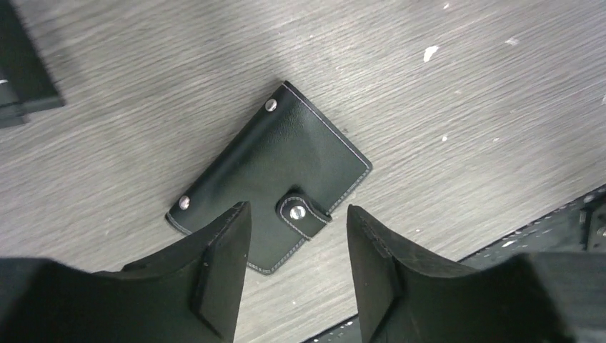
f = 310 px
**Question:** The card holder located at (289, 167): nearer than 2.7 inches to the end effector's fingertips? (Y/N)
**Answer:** Y

